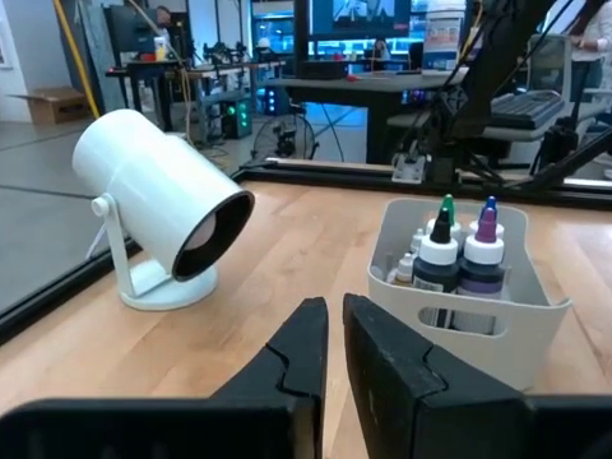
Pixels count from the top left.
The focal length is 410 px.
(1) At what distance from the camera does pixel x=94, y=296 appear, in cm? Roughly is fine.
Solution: 44
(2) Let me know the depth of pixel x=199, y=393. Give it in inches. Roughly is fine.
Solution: 12
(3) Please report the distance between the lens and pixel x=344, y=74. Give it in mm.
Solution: 1294
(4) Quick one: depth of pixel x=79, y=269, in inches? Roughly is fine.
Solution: 18
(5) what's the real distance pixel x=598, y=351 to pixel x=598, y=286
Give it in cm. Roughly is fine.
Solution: 12
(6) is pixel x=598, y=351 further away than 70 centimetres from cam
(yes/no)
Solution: no
